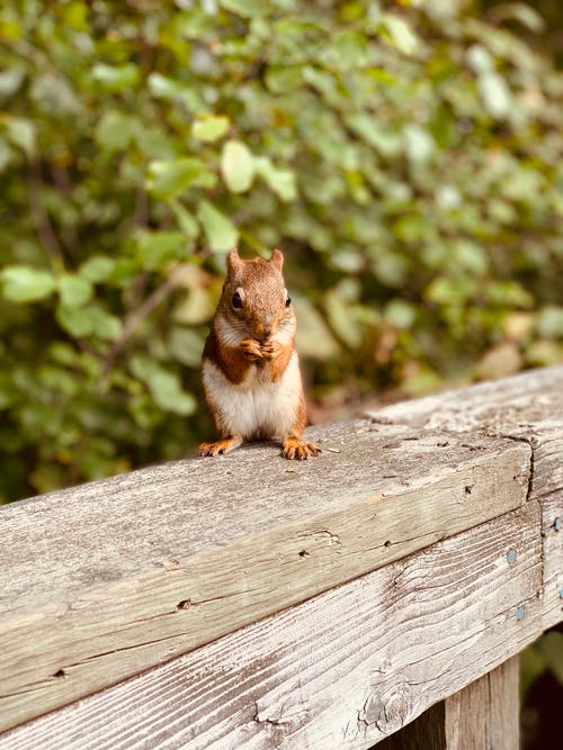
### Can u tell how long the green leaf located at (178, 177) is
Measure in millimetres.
56

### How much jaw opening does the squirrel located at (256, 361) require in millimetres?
64

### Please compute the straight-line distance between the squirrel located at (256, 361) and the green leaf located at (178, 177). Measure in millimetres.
262

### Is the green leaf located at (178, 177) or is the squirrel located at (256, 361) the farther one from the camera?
green leaf

